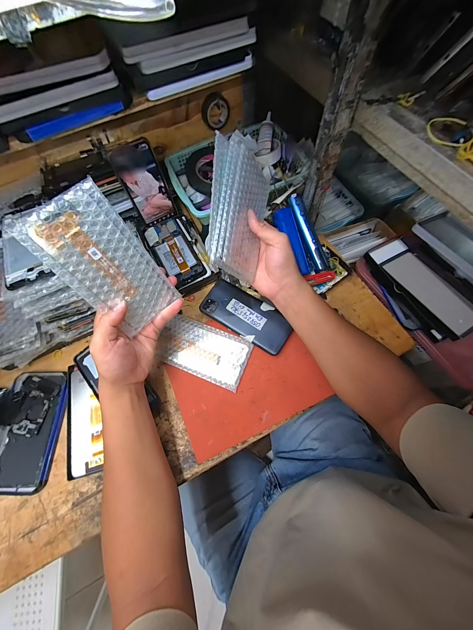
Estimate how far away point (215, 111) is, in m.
0.48
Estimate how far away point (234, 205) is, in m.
0.33
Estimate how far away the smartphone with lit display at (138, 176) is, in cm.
46.0
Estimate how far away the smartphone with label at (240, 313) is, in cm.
43.5
